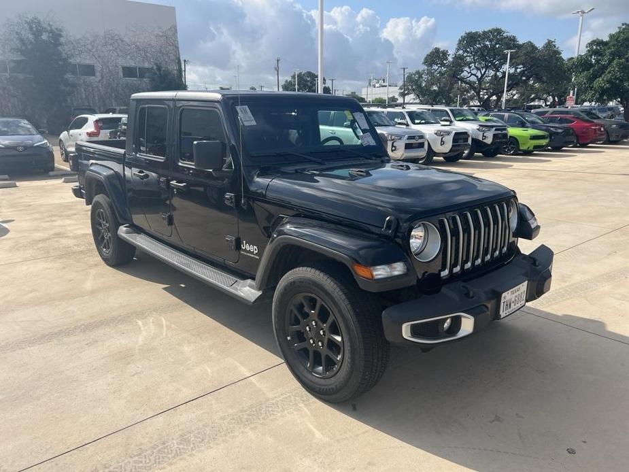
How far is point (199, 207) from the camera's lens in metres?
3.91

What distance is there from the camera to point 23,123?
44.6 ft

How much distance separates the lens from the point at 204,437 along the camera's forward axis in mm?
2686

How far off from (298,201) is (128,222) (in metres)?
2.71

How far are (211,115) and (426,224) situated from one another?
6.45ft

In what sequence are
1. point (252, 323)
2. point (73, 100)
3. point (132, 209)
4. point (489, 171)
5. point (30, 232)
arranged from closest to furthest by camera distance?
point (252, 323) → point (132, 209) → point (30, 232) → point (489, 171) → point (73, 100)

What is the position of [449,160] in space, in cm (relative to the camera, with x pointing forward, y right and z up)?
(1611, 454, 252)

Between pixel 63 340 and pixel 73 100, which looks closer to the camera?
pixel 63 340

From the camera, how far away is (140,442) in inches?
105

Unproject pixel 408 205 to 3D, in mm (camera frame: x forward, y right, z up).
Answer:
(2744, 536, 173)

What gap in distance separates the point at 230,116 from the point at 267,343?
1748 millimetres

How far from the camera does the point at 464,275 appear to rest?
9.71 ft

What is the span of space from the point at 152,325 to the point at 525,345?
300 cm

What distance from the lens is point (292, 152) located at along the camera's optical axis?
3.74 m

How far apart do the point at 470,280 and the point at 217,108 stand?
7.32ft

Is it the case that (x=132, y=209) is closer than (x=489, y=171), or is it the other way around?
(x=132, y=209)

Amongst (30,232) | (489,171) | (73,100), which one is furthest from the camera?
(73,100)

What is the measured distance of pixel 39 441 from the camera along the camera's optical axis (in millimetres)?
2666

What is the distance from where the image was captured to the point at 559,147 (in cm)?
1939

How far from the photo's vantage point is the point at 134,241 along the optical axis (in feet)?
15.7

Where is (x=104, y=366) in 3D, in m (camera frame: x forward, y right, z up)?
(3.44, -1.50, -0.93)

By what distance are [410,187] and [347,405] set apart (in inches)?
55.8

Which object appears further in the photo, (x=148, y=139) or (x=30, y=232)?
(x=30, y=232)
